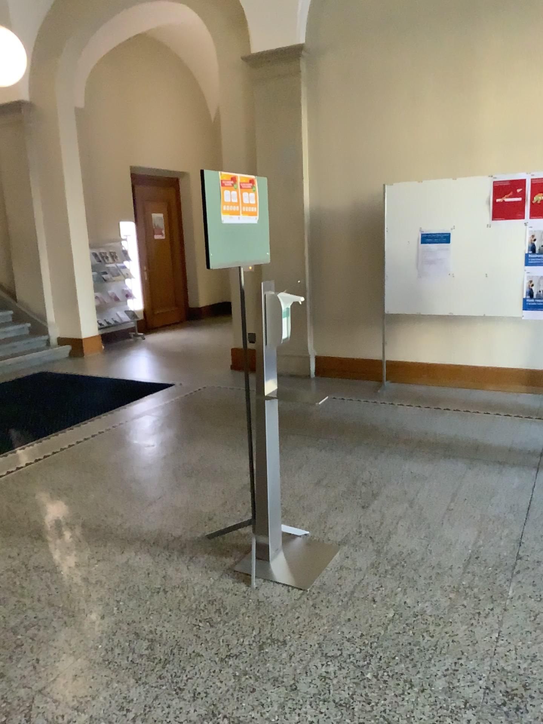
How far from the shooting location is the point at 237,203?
2.69m

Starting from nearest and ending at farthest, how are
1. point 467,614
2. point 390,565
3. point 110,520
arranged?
point 467,614 → point 390,565 → point 110,520

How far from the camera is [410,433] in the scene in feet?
15.0

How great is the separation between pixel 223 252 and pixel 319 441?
2114 millimetres

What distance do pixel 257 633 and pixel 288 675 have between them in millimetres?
261

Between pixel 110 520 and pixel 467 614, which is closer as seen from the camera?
pixel 467 614

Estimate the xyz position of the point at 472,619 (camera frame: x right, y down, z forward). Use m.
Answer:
(0.81, 1.06, 2.41)

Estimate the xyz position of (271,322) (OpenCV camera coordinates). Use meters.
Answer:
(0.01, -0.14, 2.65)

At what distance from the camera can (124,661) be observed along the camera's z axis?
7.34ft

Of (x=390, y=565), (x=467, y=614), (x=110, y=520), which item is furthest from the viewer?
(x=110, y=520)

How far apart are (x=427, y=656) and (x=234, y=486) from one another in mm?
1766

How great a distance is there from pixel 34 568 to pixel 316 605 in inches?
54.1

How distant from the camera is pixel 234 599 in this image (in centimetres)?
259

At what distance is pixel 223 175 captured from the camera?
2.66 metres

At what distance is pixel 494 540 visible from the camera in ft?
9.78

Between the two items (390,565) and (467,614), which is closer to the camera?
(467,614)

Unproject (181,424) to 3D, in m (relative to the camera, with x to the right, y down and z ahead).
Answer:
(-0.74, 0.58, 4.97)

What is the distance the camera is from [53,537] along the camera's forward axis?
126 inches

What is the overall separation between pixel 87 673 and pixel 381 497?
1879 millimetres

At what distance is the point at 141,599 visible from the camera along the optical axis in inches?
103

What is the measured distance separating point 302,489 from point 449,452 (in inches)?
46.1

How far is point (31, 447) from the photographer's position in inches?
178

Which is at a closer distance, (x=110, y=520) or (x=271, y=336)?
(x=271, y=336)
